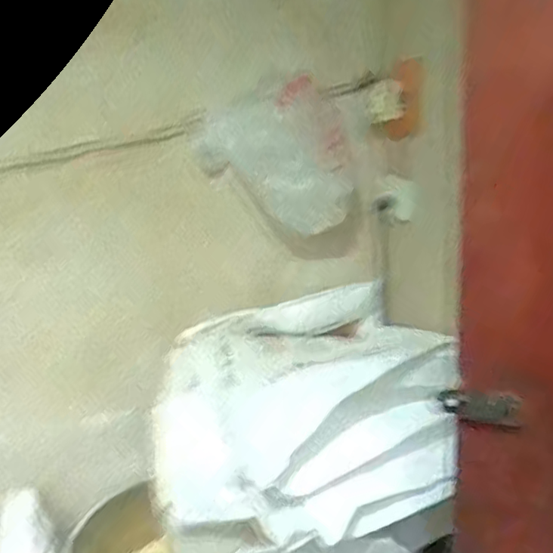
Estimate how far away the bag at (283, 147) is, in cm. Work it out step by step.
Edges: (192, 149), (347, 149)
Actual size ≈ 33.3 cm
Size in the image = 347 − 192 = 155 px
Focal length ≈ 580 px
Distance = focal length × actual size / size in the image = 580 × 33.3 / 155 = 124.6 cm
